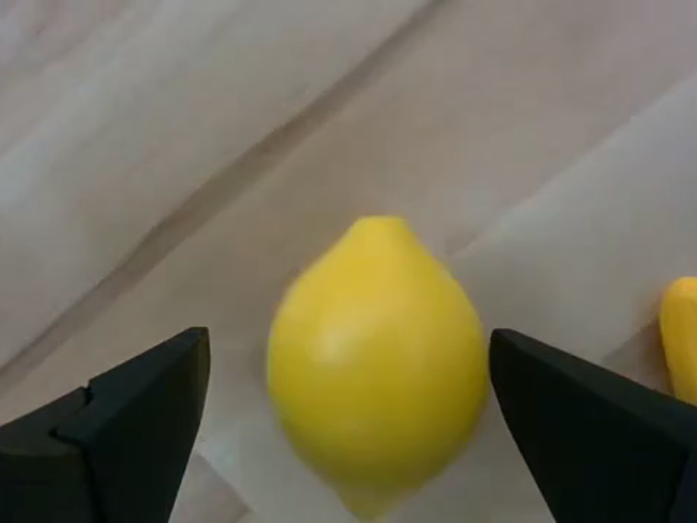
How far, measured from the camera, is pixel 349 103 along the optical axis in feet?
0.38

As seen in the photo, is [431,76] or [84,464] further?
[431,76]

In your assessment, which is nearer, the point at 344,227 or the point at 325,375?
the point at 325,375

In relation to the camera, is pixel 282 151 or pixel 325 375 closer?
pixel 325 375

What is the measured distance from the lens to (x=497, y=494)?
13.1 centimetres

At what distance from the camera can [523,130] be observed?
0.385 ft

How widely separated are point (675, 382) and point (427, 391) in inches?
2.84

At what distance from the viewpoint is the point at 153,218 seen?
11.7 cm

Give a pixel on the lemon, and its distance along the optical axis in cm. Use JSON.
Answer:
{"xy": [376, 362], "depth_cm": 9.0}

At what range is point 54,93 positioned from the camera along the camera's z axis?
112mm

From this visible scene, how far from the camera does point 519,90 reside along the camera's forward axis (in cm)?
11.6

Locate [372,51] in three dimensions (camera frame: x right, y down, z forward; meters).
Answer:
(0.005, -0.050, 0.114)

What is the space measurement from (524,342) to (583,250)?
1.44 inches

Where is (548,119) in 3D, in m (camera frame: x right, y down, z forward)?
(0.048, -0.034, 0.117)

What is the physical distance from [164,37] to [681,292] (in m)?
0.14

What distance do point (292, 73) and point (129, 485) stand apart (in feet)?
0.31

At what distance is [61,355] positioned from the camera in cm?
12.1

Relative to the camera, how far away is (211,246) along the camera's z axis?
11.8 centimetres
